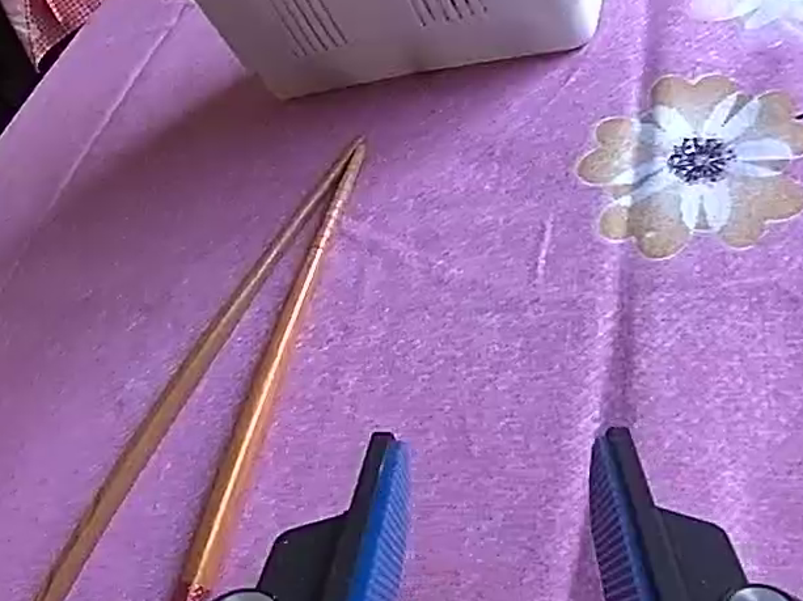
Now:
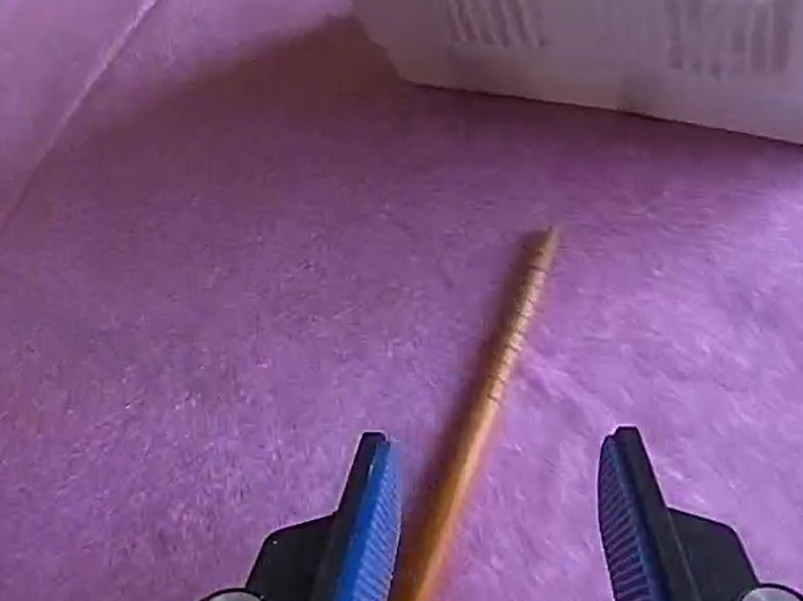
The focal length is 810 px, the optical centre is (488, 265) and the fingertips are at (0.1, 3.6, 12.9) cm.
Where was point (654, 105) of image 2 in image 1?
[429, 60]
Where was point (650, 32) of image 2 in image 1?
[399, 3]
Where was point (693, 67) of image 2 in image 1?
[433, 19]
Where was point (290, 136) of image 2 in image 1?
[208, 154]
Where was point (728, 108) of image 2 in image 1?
[471, 43]
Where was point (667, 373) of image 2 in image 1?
[436, 208]
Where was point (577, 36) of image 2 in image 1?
[359, 22]
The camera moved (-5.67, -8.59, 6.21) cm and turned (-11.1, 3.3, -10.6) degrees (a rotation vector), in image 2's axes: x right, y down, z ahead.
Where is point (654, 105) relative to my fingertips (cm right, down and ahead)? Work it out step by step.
Same point in image 1: (429, 60)
Lens distortion: small
Corrected for the turn = (429, 60) rotated by (11.1, -3.3, 10.6) degrees = (433, -131)
Parallax in y = -131 - 105 = -236 px
Pixels from centre = -131 - 265 = -396 px
Depth = (focal length * move down - pixels from centre * move ahead) / parallax = (810 * (-8.59) - (-396) * 6.21) / (-236) = (-6957.9 - (-2459.16)) / (-236) = -4498.74 / (-236) = 19.1 cm
Right of the camera: about 4.0 cm
Down from the camera: about -3.9 cm
From the fingertips = (right, down, depth) - fingertips = (4.0, -3.9, 19.1) - (0.1, 3.6, 12.9) = (3.9, -7.5, 6.2) cm
Is that point where the fingertips would close? no
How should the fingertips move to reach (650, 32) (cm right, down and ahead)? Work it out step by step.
Same point in image 1: (399, 3)
Lens distortion: small
Corrected for the turn = (399, 3) rotated by (11.1, -3.3, 10.6) degrees = (412, -204)
Parallax in x = 412 - 650 = -238 px
Pixels from centre = 412 - 488 = -76 px
Depth = (focal length * move right - pixels from centre * move ahead) / parallax = (810 * (-5.67) - (-76) * 6.21) / (-238) = (-4592.7 - (-471.96)) / (-238) = -4120.74 / (-238) = 17.3 cm
Right of the camera: about 3.6 cm
Down from the camera: about -5.2 cm
From the fingertips = (right, down, depth) - fingertips = (3.6, -5.2, 17.3) - (0.1, 3.6, 12.9) = (3.5, -8.8, 4.4) cm
Is that point where the fingertips would close? no
